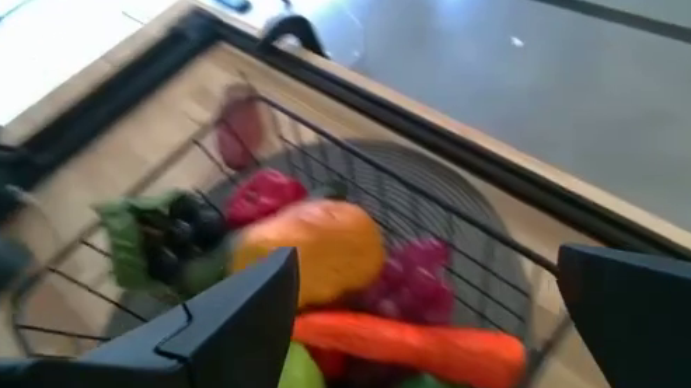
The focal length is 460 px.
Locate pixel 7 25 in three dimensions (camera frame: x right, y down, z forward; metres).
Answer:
(-1.935, -0.969, 2.768)

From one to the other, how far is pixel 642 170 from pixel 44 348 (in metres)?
1.389

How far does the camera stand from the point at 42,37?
8.451 ft

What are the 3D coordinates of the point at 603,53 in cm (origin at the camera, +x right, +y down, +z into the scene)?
(90.4, -49.1, 149.8)

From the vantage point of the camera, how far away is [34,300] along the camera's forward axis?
19.01 inches

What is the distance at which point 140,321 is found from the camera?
1.402 ft

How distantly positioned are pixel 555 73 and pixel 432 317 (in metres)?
1.498

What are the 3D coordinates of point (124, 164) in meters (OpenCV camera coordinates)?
(-0.260, -0.035, 0.561)

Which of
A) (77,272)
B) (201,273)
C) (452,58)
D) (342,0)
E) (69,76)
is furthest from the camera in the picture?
(342,0)

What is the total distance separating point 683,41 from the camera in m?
1.428

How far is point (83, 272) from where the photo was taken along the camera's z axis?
0.484 metres

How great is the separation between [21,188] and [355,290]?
0.491m

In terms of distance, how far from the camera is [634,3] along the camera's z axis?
1.588 metres

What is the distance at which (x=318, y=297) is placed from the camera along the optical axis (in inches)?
10.26

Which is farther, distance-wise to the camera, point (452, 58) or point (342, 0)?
point (342, 0)

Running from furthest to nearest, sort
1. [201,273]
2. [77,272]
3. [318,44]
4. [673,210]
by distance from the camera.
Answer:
[673,210], [318,44], [77,272], [201,273]

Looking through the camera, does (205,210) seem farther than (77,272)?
No

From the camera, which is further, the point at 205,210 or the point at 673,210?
the point at 673,210

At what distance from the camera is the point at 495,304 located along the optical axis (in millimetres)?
338

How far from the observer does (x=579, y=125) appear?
1366 millimetres

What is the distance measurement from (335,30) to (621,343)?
209.1 cm

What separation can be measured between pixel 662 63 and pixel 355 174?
1.477 m

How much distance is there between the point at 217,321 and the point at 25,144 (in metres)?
0.666
